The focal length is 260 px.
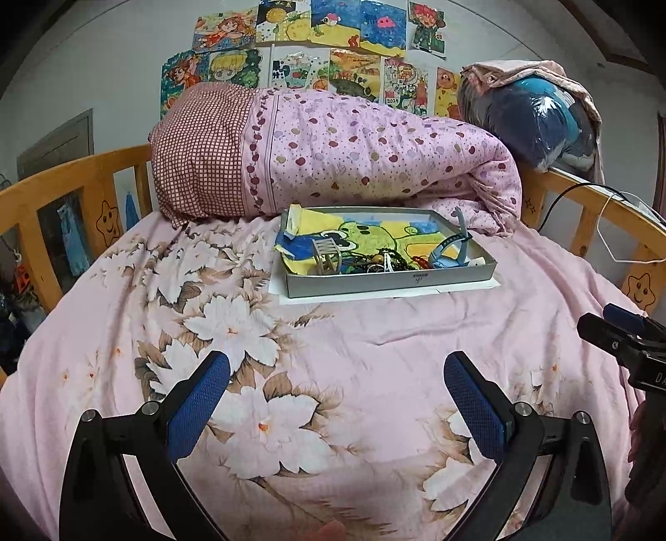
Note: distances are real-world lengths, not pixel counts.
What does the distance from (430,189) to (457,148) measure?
0.452ft

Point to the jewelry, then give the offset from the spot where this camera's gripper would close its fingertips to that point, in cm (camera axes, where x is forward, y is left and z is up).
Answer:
(387, 260), offset (24.2, -7.9, 6.5)

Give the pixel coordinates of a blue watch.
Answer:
(448, 250)

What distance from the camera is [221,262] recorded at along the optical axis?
1.257 ft

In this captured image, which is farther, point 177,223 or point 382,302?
point 177,223

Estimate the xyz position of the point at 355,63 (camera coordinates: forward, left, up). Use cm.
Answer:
(88.8, -10.1, 103.8)

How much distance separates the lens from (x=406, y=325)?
0.955 ft

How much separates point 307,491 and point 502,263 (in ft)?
1.593

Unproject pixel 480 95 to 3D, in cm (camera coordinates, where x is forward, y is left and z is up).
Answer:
(55.3, -46.5, 59.2)

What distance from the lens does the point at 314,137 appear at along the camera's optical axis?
0.467m

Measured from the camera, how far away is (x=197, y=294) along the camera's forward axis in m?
0.304

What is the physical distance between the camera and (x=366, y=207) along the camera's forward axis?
53.5cm

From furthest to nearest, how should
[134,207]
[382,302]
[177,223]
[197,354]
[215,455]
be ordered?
[134,207]
[177,223]
[382,302]
[197,354]
[215,455]

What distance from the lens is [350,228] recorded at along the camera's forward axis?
52.0 centimetres

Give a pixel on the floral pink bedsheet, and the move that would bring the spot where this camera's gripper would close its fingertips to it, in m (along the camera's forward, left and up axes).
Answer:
[375, 358], offset (0.116, -0.041, -0.043)

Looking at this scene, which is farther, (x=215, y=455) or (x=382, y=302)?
(x=382, y=302)

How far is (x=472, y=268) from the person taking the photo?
35.9 cm

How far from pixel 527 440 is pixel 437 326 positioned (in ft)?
0.820

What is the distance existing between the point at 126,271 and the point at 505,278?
2.056ft

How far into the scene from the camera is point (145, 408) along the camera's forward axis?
6.1 centimetres

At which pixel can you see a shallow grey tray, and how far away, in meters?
(396,285), 0.346 meters
